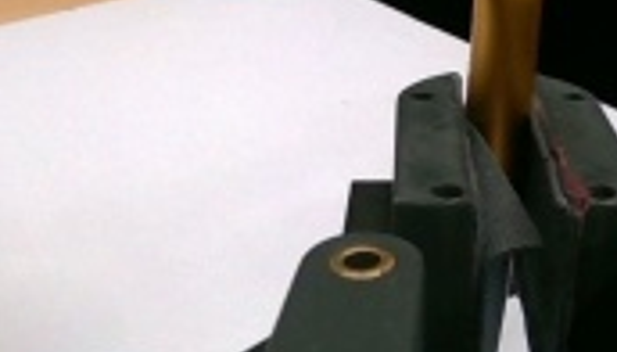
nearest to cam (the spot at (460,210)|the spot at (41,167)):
the spot at (460,210)
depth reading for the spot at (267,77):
449 mm
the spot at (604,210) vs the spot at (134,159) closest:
the spot at (604,210)
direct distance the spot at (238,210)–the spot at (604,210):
279 mm
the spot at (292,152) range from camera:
389 mm
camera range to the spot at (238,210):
346 mm
